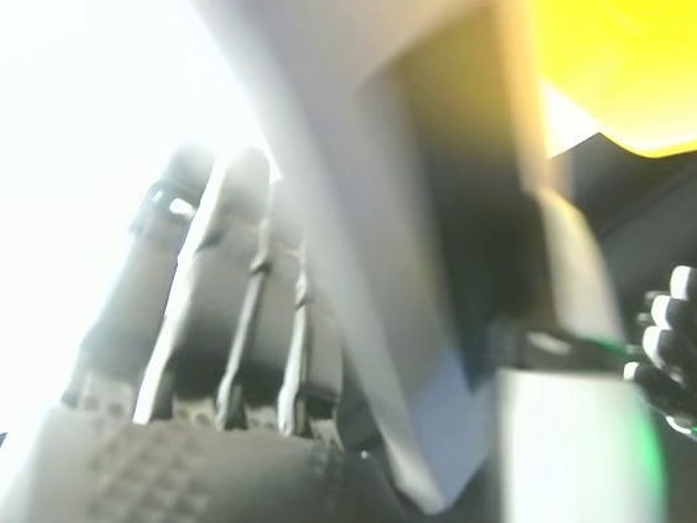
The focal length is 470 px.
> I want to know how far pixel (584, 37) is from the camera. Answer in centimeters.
~26.9 cm
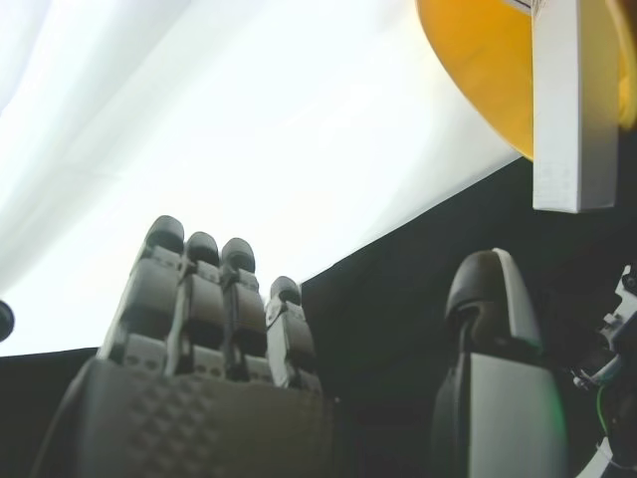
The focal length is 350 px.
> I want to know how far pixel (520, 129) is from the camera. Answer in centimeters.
~30.9 cm
